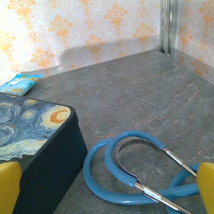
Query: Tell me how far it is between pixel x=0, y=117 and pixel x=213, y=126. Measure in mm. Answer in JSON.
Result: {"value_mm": 262}
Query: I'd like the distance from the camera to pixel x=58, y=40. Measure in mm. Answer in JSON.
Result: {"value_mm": 442}
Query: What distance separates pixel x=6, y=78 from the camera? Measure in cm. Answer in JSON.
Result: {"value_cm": 46}
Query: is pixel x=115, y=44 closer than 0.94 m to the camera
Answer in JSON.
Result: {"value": true}
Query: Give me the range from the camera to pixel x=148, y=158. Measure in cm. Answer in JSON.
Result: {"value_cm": 21}
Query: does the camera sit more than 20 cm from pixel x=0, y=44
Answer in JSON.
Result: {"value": true}
